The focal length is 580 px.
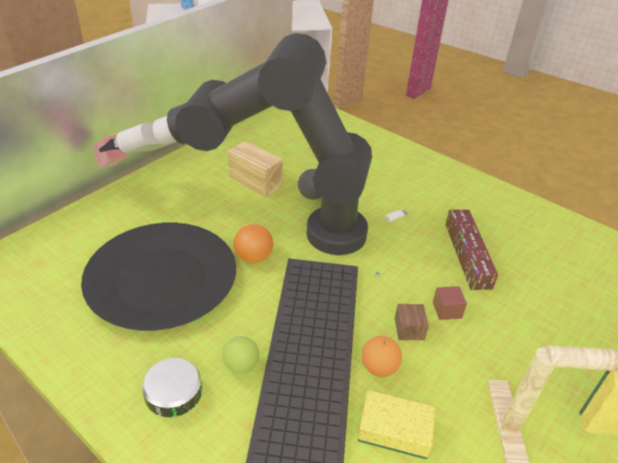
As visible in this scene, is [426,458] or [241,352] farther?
[241,352]

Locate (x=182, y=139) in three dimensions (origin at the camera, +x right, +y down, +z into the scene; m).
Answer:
(-0.223, -0.163, 1.011)

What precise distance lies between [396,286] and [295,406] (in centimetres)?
31.8

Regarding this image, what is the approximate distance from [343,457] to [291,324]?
0.780 ft

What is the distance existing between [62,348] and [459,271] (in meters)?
0.70

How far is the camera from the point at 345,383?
2.839ft

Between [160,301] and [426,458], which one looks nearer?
[426,458]

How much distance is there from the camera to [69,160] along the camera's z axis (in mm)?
1156

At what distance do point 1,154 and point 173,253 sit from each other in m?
0.36

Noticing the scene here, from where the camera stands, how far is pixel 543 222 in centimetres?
120.0

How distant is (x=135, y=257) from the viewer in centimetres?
106.1

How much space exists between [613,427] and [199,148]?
29.85 inches

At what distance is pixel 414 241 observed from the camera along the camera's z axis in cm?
113.9

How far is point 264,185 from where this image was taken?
3.948 feet

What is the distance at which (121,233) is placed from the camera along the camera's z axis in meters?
1.08

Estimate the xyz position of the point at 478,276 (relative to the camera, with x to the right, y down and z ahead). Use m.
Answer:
(0.297, 0.080, 1.022)

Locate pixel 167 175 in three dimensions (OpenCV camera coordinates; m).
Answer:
(-0.313, -0.125, 1.269)

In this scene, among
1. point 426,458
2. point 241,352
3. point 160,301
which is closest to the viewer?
point 426,458

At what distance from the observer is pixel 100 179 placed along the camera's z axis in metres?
1.24

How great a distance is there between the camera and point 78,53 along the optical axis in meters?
1.06

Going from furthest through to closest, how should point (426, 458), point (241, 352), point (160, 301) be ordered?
point (160, 301) → point (241, 352) → point (426, 458)

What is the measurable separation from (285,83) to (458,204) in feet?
1.70
